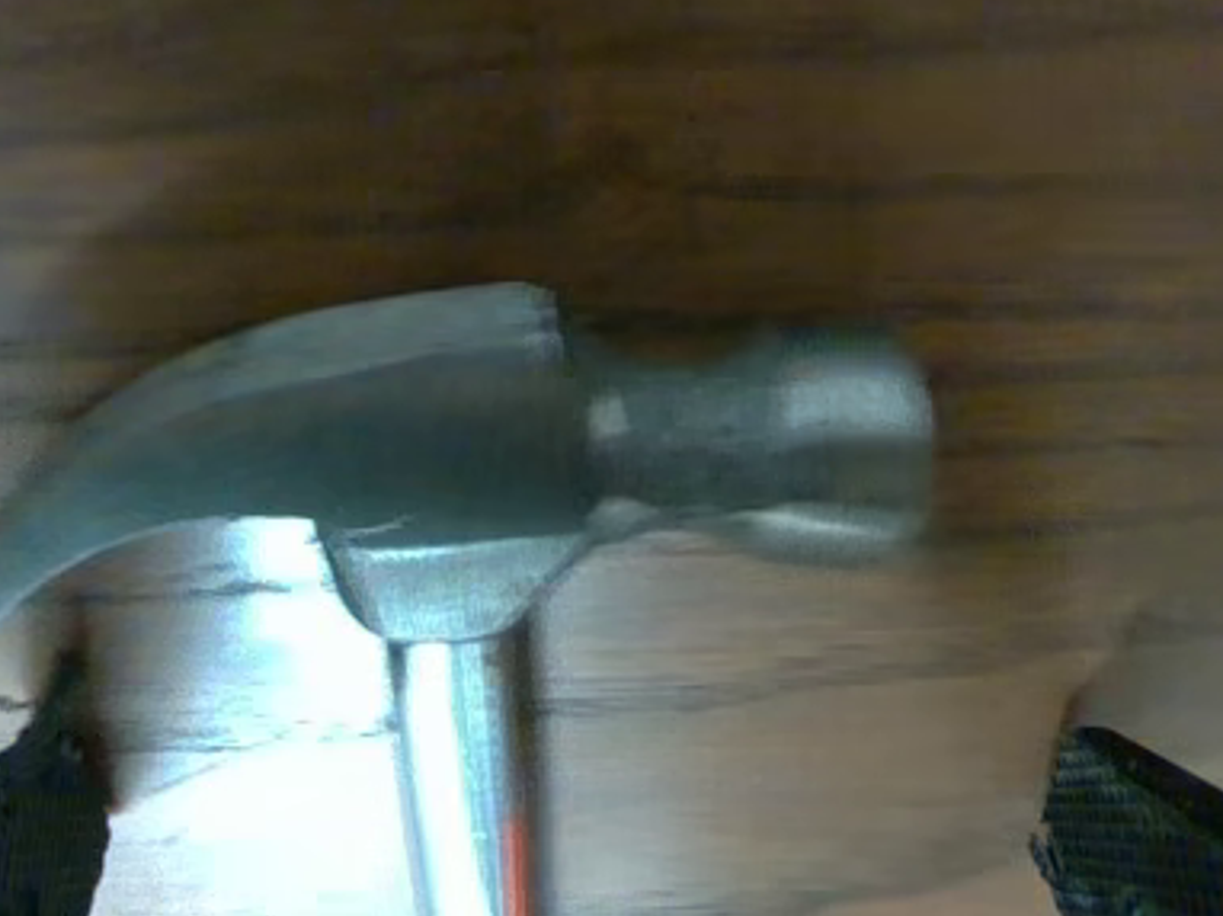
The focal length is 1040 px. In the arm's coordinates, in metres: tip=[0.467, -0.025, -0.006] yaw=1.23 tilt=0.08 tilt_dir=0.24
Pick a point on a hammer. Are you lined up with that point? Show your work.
Hammer: pixel (421, 421)
Spot straight below the gripper: (559, 783)
Error right in the image ≈ -0.009 m
Error up in the image ≈ 0.044 m
Image right, in the arm's axes = (cos(yaw), sin(yaw)) = (cos(1.23), sin(1.23)) = (0.334, 0.942)
Image up, in the arm's axes = (-sin(yaw), cos(yaw)) = (-0.942, 0.334)
Move = error right × image right + error up × image up = -0.009 × (0.334, 0.942) + 0.044 × (-0.942, 0.334) = (-0.044, 0.006) m
New position = tip + move = (0.467, -0.025) + (-0.044, 0.006) = (0.423, -0.019) m
Distance to move = √((-0.044)² + 0.006²) = 0.044 m
Lined up (within 0.02 m)? 0.044 ≥ 0.02, so no
